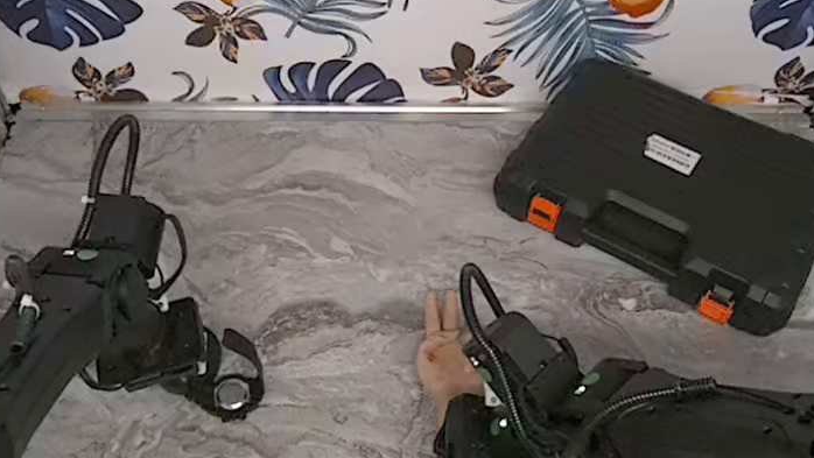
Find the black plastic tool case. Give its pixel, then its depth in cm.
(716, 199), 108.8 cm
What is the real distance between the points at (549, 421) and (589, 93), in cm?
62.2
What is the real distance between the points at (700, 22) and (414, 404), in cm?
64.4
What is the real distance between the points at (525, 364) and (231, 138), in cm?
63.5
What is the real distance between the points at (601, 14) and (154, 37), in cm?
60.5
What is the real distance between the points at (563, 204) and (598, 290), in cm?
11.2
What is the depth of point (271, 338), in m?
1.01
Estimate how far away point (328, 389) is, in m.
0.97
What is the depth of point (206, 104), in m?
1.28
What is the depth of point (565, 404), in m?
0.68
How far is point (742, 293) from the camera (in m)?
0.98
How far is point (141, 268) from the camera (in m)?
0.75
